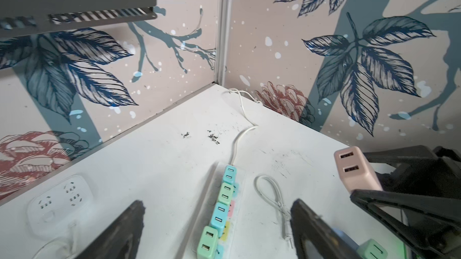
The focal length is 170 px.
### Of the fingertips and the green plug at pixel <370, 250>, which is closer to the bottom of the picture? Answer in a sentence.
The green plug at pixel <370, 250> is nearer the bottom of the picture than the fingertips.

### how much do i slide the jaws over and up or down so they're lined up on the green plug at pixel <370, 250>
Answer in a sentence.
Correction is 0.257 metres to the right and 0.234 metres down.

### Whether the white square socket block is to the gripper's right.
No

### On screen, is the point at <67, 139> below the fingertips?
No.

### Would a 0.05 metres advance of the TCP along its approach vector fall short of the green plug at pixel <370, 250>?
Yes

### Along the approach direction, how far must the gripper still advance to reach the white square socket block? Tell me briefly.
Close to 0.167 metres.

